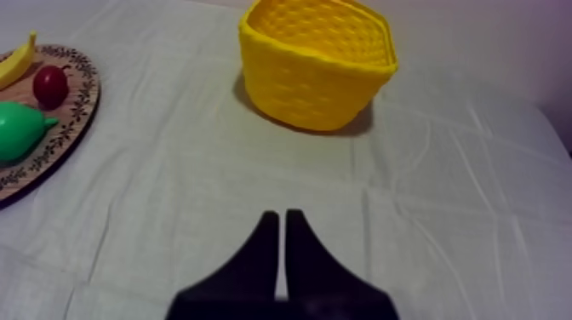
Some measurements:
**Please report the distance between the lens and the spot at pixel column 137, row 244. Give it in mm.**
Approximately 251 millimeters.

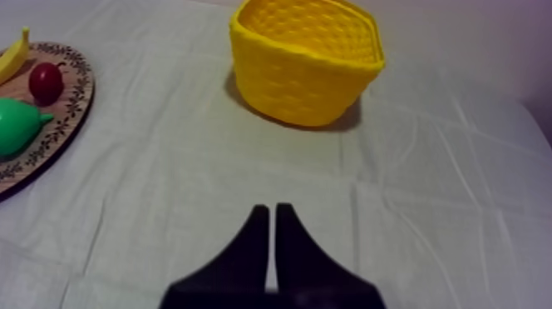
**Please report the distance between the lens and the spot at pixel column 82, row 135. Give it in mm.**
Approximately 313 millimeters.

